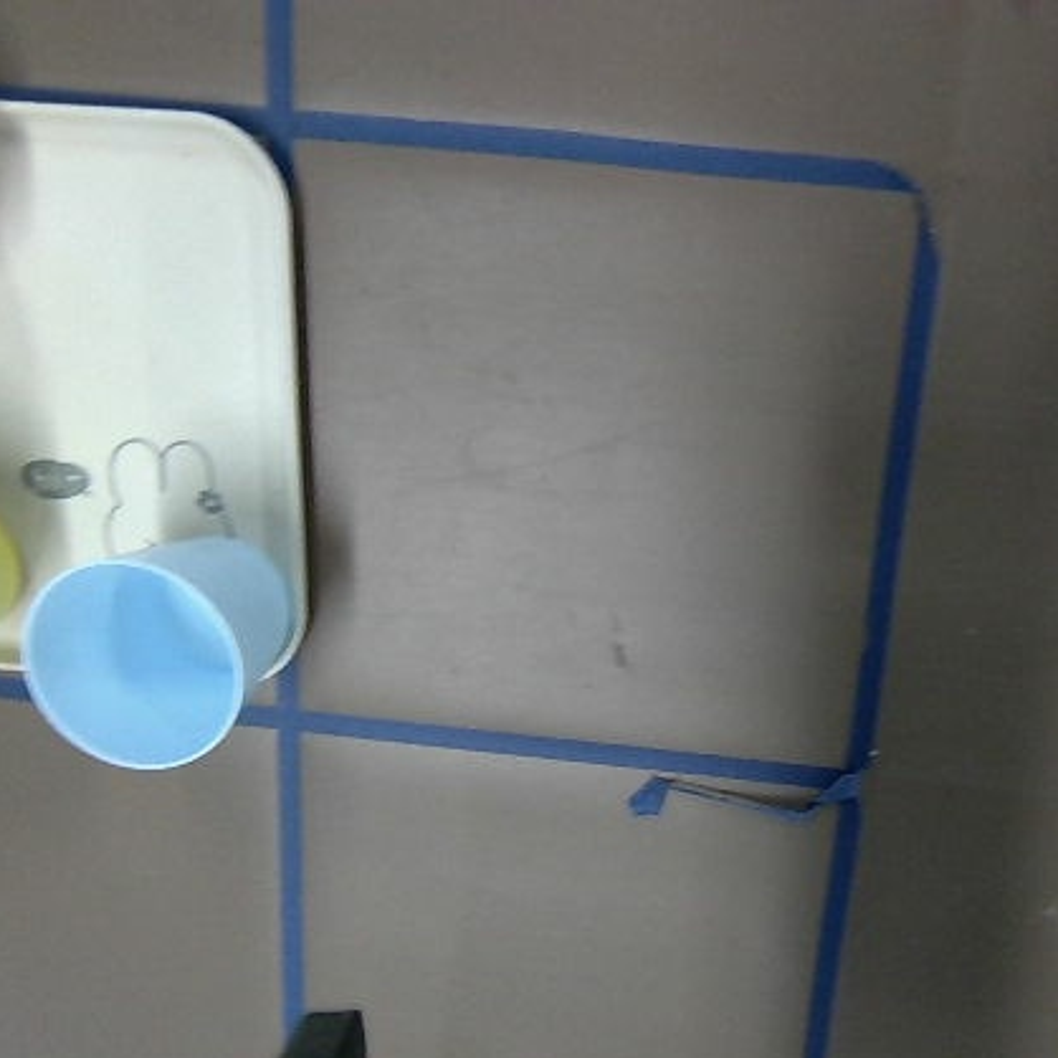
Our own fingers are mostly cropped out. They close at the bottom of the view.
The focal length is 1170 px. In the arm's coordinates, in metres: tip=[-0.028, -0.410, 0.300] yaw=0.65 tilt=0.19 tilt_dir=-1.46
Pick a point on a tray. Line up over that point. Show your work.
Tray: at (94, 380)
Spot straight below the gripper: (757, 536)
Gap right in the picture ≈ -0.264 m
Gap up in the picture ≈ 0.065 m
Picture right, in the arm's axes = (cos(yaw), sin(yaw)) = (cos(0.65), sin(0.65)) = (0.796, 0.605)
Picture up, in the arm's axes = (-sin(yaw), cos(yaw)) = (-0.605, 0.796)
Move = gap right · picture right + gap up · picture up = -0.264 · (0.796, 0.605) + 0.065 · (-0.605, 0.796) = (-0.249, -0.108) m
Goal = tip + move = (-0.028, -0.410) + (-0.249, -0.108) = (-0.277, -0.518) m
Distance to move = √((-0.249)² + (-0.108)²) = 0.271 m
Lined up before moving (within 0.02 m)? 0.271 ≥ 0.02, so no
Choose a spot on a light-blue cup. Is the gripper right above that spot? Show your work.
Light-blue cup: at (150, 644)
Spot straight below the gripper: (757, 536)
Gap right in the picture ≈ -0.242 m
Gap up in the picture ≈ -0.037 m
Picture right, in the arm's axes = (cos(yaw), sin(yaw)) = (cos(0.65), sin(0.65)) = (0.796, 0.605)
Picture up, in the arm's axes = (-sin(yaw), cos(yaw)) = (-0.605, 0.796)
Move = gap right · picture right + gap up · picture up = -0.242 · (0.796, 0.605) + (-0.037) · (-0.605, 0.796) = (-0.170, -0.176) m
Goal = tip + move = (-0.028, -0.410) + (-0.170, -0.176) = (-0.198, -0.586) m
Distance to move = √((-0.170)² + (-0.176)²) = 0.245 m
Lined up (within 0.02 m)? 0.245 ≥ 0.02, so no
